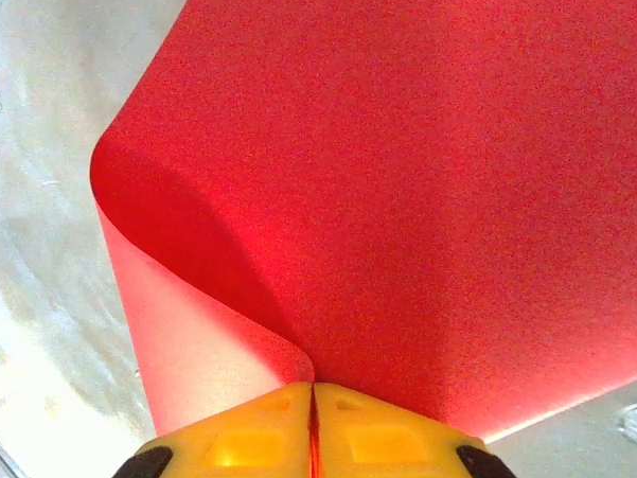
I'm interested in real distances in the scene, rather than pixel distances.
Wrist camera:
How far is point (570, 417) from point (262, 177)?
About 6.9 cm.
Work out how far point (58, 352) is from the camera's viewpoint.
About 15.1 cm.
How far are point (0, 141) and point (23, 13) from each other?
About 4.4 cm.
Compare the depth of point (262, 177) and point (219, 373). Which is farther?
Point (219, 373).
